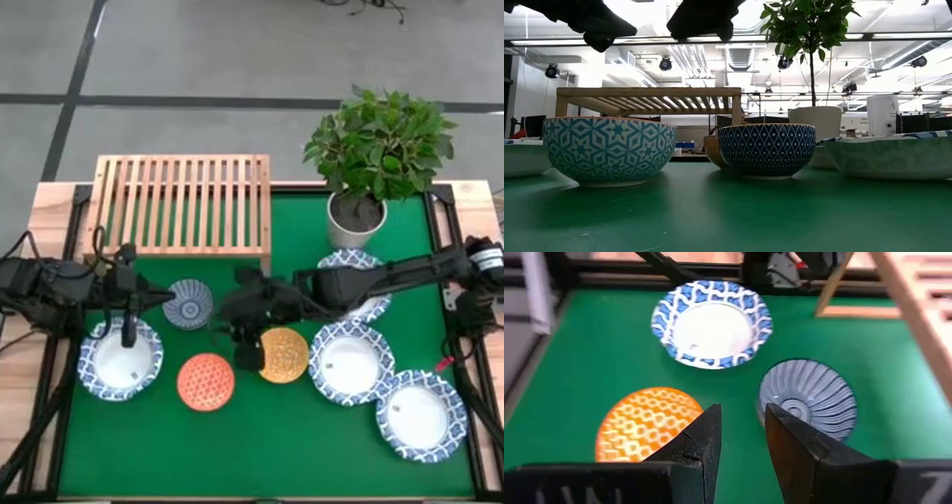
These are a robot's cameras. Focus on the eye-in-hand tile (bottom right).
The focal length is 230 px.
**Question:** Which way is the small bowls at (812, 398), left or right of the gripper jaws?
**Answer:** right

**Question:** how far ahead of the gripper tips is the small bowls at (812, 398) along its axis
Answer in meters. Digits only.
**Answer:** 0.189

